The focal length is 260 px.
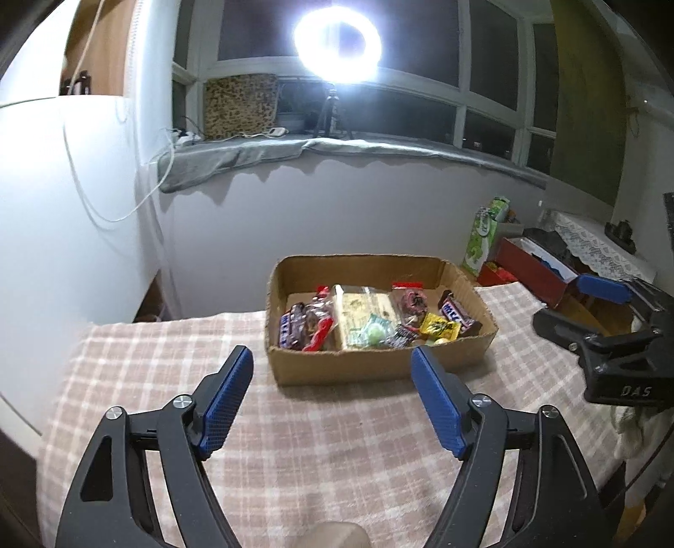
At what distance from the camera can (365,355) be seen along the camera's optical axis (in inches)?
9.03

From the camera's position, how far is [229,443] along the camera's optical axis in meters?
0.20

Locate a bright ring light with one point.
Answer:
[337, 42]

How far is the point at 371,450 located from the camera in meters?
0.20

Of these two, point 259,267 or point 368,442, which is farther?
point 259,267

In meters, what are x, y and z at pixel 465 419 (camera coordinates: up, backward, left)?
(-0.044, -0.066, -0.042)

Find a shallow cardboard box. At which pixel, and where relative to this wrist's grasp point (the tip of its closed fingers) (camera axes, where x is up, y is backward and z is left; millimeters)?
(362,371), offset (-57, -119, -30)

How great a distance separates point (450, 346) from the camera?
240mm

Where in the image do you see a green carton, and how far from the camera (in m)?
[484,232], 0.842 m

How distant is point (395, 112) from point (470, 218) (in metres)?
0.88

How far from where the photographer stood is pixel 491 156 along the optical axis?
152.9 cm

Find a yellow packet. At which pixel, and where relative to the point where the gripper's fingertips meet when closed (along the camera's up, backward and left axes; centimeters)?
(440, 326), offset (-2.3, -17.0, -13.5)

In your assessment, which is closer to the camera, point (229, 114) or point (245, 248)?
point (245, 248)

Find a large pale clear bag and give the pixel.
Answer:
(358, 312)

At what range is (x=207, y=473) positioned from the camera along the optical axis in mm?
167

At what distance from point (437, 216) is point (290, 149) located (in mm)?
533

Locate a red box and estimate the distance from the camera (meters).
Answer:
(533, 263), 0.683 meters

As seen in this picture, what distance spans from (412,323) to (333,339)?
0.351ft

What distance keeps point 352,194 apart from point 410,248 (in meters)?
0.29

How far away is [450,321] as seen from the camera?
0.30 metres

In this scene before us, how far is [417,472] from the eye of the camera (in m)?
0.18

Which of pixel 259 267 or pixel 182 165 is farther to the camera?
pixel 259 267

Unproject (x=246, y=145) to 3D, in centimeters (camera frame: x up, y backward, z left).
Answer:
(34.5, -57.4, 22.0)
